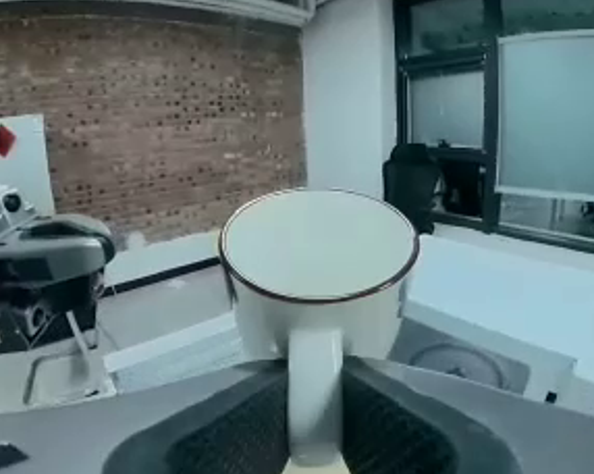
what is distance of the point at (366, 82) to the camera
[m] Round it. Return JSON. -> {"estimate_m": 2.7}
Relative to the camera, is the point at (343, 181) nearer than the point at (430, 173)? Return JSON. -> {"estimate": false}
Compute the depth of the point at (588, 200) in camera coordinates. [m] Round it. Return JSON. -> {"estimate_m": 1.7}
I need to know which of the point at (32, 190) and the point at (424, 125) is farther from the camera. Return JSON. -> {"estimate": "point at (424, 125)"}
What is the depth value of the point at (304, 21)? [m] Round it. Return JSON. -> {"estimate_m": 2.8}
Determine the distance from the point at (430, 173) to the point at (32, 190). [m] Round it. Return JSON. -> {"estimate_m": 2.8}
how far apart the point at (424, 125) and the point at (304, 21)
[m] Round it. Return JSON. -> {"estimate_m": 1.7}
